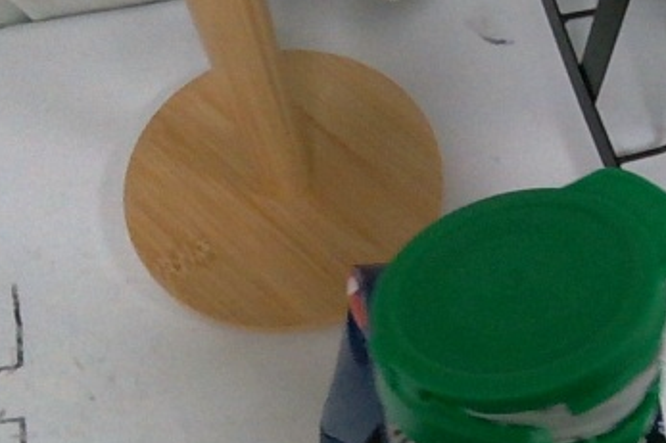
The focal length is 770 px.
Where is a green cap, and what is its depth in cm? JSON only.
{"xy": [526, 303], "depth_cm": 7.1}
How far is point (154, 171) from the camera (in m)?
0.302
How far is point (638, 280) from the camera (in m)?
0.069
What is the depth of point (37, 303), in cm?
29.3
